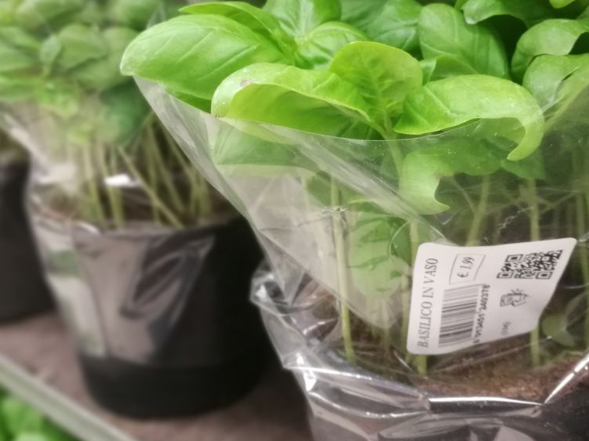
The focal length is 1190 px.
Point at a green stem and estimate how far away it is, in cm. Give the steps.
Location: (535, 238)
Edge pixels: (529, 178), (535, 367)
Span in the image = √((535 − 529)² + (367 − 178)²) = 189 px
Actual span ≈ 6.6 cm
Depth = focal length × actual span / span in the image = 1190 × 6.6 / 189 = 41.6 cm
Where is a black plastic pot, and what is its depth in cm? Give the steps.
Location: (157, 311)
Edge pixels: (31, 214), (257, 379)
Span in the image = √((257 − 31)² + (379 − 214)²) = 280 px
Actual span ≈ 13.3 cm
Depth = focal length × actual span / span in the image = 1190 × 13.3 / 280 = 56.5 cm
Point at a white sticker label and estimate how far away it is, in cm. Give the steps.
Location: (481, 291)
Edge pixels: (410, 319), (574, 247)
Span in the image = √((574 − 410)² + (319 − 247)²) = 179 px
Actual span ≈ 6.4 cm
Depth = focal length × actual span / span in the image = 1190 × 6.4 / 179 = 42.5 cm
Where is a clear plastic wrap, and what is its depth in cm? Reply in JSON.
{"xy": [81, 139], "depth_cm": 53.7}
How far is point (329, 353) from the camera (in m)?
0.444
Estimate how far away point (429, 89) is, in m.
0.384
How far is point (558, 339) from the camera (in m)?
0.442
